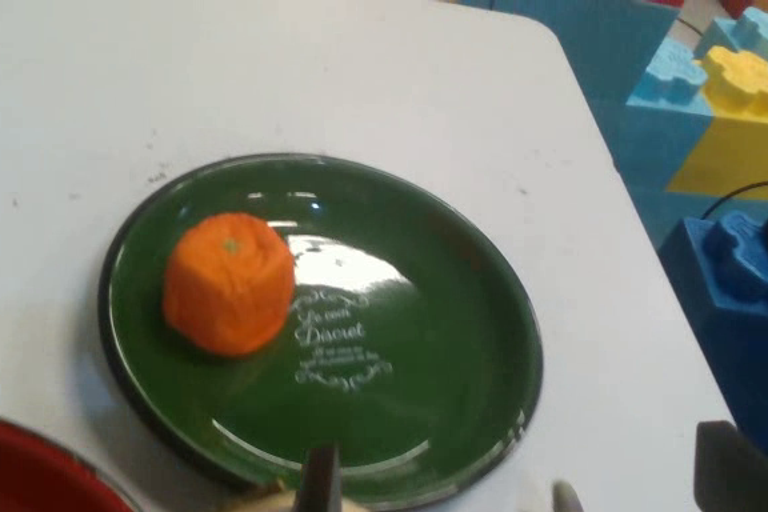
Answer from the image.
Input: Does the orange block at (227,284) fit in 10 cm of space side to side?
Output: yep
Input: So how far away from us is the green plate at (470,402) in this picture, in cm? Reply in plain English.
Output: The green plate at (470,402) has a depth from the camera of 43 cm.
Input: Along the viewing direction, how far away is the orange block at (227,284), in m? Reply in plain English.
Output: From the viewpoint of this photo, the orange block at (227,284) is 0.38 m away.
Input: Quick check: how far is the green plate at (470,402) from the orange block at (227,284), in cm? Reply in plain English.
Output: The distance from the green plate at (470,402) to the orange block at (227,284) is 14 cm.
